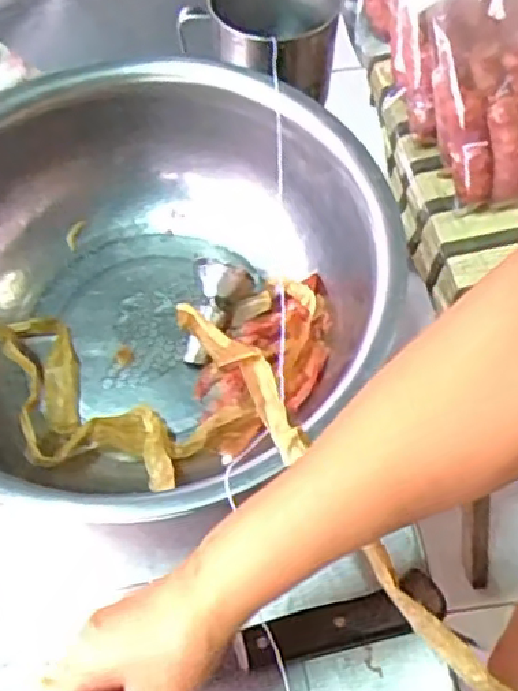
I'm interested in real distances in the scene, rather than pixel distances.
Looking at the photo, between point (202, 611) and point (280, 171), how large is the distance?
1.231 feet

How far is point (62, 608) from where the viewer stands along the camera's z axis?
0.56 metres

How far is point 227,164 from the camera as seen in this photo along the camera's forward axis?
67.8 centimetres

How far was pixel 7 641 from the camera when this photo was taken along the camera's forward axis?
21.66 inches

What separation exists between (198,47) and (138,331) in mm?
280

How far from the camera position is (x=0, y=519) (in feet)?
1.96

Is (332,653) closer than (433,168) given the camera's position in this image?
Yes

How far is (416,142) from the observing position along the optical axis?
2.238ft

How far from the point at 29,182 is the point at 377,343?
33.0 cm

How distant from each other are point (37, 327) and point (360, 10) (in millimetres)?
406

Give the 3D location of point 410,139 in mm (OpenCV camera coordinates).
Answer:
(126, -171, 684)

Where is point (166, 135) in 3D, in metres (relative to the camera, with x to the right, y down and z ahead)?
(-0.078, -0.175, 0.678)

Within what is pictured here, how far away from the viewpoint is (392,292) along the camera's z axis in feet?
1.79

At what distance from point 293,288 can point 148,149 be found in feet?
0.57

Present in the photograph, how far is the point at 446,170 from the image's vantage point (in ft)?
2.15

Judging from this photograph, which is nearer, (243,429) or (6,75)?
(243,429)

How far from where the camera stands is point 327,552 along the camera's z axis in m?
0.40

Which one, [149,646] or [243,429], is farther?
[243,429]

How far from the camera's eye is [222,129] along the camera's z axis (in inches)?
26.38

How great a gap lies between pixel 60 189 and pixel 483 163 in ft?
1.12

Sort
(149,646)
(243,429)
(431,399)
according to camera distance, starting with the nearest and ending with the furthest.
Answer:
(431,399) → (149,646) → (243,429)

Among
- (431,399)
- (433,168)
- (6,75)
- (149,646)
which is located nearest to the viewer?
(431,399)

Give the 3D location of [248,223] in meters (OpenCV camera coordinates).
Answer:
(-0.010, -0.103, 0.683)
